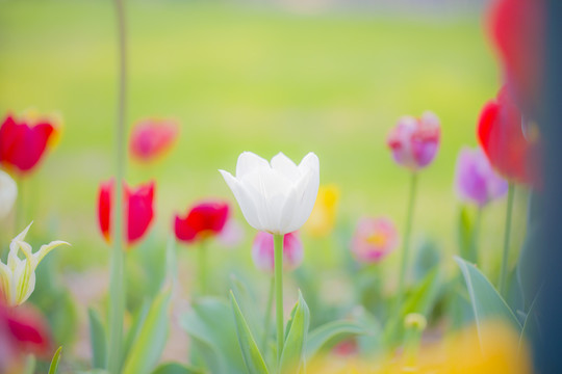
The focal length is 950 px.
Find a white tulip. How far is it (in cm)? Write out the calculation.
Location: (275, 190)
Edges: (226, 182), (315, 196)
Size in pixels = sqrt((315 - 226)**2 + (196 - 182)**2) = 90 px
True size ~ 7.4 cm
Distance from the camera = focal length * true size / size in pixels = 950 * 7.4 / 90 = 78.1 cm
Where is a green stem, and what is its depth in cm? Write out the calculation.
Location: (406, 249)
Edges: (393, 339), (414, 172)
Size in pixels = sqrt((414 - 393)**2 + (339 - 172)**2) = 168 px
True size ~ 17.9 cm
Distance from the camera = focal length * true size / size in pixels = 950 * 17.9 / 168 = 101.2 cm
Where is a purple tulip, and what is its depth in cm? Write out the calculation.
Location: (478, 178)
Edges: (460, 151), (491, 199)
Size in pixels = sqrt((491 - 460)**2 + (199 - 151)**2) = 57 px
True size ~ 6.5 cm
Distance from the camera = focal length * true size / size in pixels = 950 * 6.5 / 57 = 108.3 cm
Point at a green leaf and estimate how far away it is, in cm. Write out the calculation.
Location: (485, 297)
Edges: (456, 257), (518, 330)
Size in pixels = sqrt((518 - 456)**2 + (330 - 257)**2) = 96 px
True size ~ 8.1 cm
Distance from the camera = focal length * true size / size in pixels = 950 * 8.1 / 96 = 80.2 cm
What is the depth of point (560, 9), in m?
0.670
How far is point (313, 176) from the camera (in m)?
0.767
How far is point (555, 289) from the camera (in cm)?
68.0
